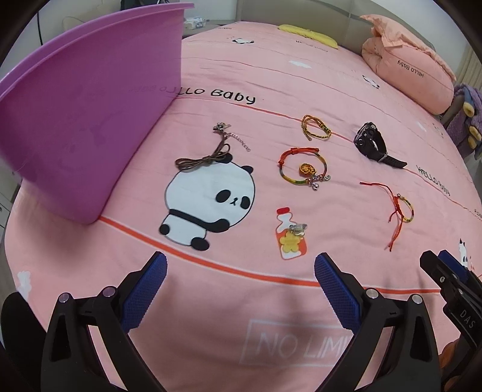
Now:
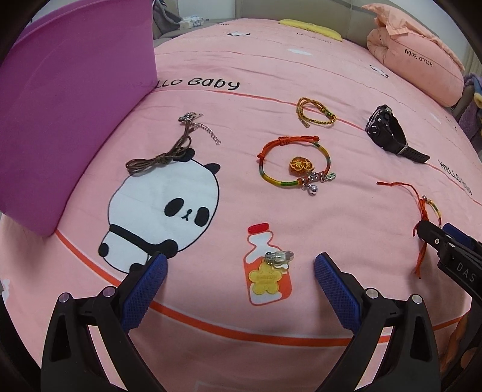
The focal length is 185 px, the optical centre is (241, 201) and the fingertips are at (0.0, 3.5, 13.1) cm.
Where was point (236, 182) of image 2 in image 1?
[265, 179]
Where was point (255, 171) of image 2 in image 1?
[277, 173]
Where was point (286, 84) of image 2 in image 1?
[292, 101]
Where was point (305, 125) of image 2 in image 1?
[308, 138]
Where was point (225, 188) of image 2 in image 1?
[258, 184]
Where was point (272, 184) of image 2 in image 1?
[289, 182]
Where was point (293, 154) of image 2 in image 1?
[301, 161]
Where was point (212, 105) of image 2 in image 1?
[237, 117]
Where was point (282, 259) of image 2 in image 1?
[300, 229]
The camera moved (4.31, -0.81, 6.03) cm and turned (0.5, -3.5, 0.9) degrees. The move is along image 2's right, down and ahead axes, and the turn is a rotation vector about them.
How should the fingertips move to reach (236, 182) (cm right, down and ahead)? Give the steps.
Same point in image 1: (265, 179)
Lens distortion: small
Corrected for the turn = (265, 179) rotated by (-0.5, 3.5, -0.9) degrees = (276, 180)
Disparity in x = 276 − 236 = 40 px
Pixels from centre = 276 − 241 = 35 px
Depth = (focal length × move right − pixels from centre × move ahead) / disparity = (185 × 4.31 − 35 × 6.03) / 40 = (797.35 − 211.05) / 40 = 586.3 / 40 = 14.7 cm
Right of the camera = (x − centre x) × depth / focal length = (236 − 241) × 14.7 / 185 = -0.4 cm
Down from the camera = (y − centre y) × depth / focal length = (182 − 201) × 14.7 / 185 = -1.5 cm
Offset = (right, down, depth) − fingertips = (-0.4, -1.5, 14.7) − (0.0, 3.5, 13.1) = (-0.4, -5.0, 1.6) cm
Between the fingers? no
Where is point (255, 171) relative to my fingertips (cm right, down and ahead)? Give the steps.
Same point in image 1: (277, 173)
Lens distortion: small
Corrected for the turn = (277, 173) rotated by (-0.5, 3.5, -0.9) degrees = (288, 174)
Disparity in x = 288 − 255 = 33 px
Pixels from centre = 288 − 241 = 47 px
Depth = (focal length × move right − pixels from centre × move ahead) / disparity = (185 × 4.31 − 47 × 6.03) / 33 = (797.35 − 283.41) / 33 = 513.94 / 33 = 15.6 cm
Right of the camera = (x − centre x) × depth / focal length = (255 − 241) × 15.6 / 185 = 1.2 cm
Down from the camera = (y − centre y) × depth / focal length = (171 − 201) × 15.6 / 185 = -2.5 cm
Offset = (right, down, depth) − fingertips = (1.2, -2.5, 15.6) − (0.0, 3.5, 13.1) = (1.2, -6.0, 2.5) cm
Between the fingers? no
